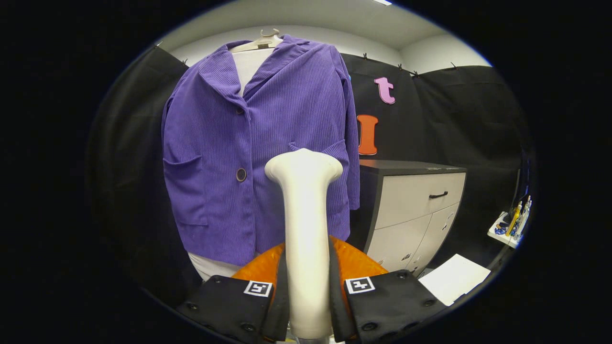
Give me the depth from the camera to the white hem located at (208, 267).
259 mm
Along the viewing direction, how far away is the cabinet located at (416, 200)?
362 mm
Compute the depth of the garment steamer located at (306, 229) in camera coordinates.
113 mm
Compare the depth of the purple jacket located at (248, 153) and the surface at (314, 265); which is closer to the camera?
The surface at (314, 265)
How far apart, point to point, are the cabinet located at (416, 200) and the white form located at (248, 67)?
571 mm
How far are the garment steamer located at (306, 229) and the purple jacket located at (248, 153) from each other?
183 mm
